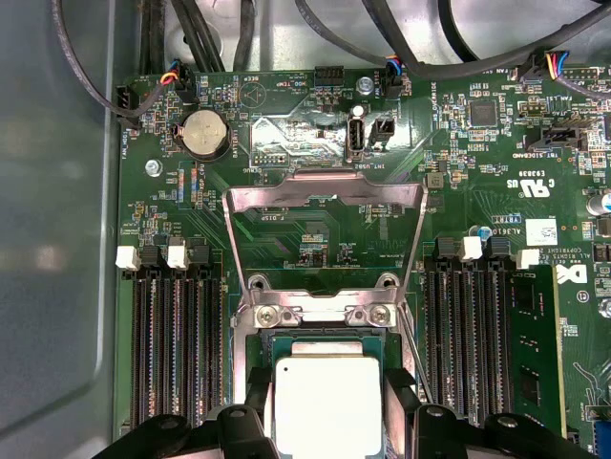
Point (349, 77) lies at a distance from the cpu cover at (324, 190) of about 5.3 centimetres.
From the look of it, the cpu cover at (324, 190) is 16.3 centimetres from the camera.
The camera sees point (212, 284) at a depth of 16.1 centimetres.
distance from point (195, 116) to point (212, 284) is roughly 7.4 centimetres
Looking through the camera, point (487, 334) is about 15.5 centimetres away.
The 3D distance between point (203, 150) and point (347, 39) comes to 9.1 centimetres.
Along the camera's viewing axis, point (349, 77) is 16.9 centimetres out.
The range from the camera to point (195, 386) is 15.9 centimetres.
